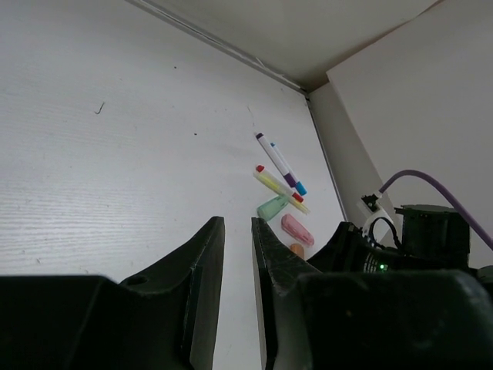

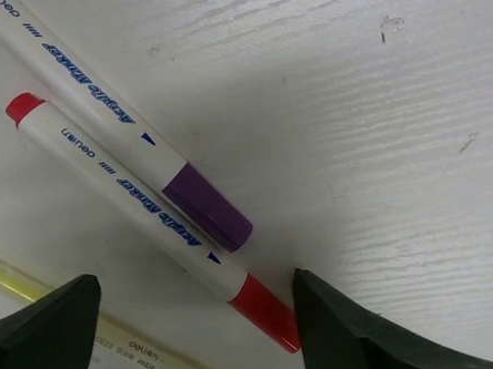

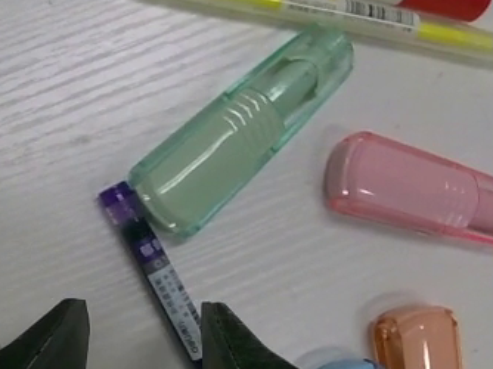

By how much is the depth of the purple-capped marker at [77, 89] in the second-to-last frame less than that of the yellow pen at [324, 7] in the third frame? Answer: 4.9 centimeters
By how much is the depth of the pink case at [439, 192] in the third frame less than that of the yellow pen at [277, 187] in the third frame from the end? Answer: 35.0 centimeters
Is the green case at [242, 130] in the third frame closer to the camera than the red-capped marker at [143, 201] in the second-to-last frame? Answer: no
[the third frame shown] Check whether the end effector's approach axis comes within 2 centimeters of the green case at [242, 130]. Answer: no
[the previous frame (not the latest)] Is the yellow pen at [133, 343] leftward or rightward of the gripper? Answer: left
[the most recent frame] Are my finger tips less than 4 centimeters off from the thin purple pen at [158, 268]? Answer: yes
